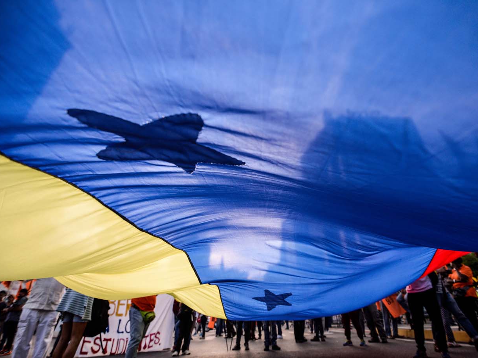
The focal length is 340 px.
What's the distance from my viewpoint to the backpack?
3.19m, roughly.

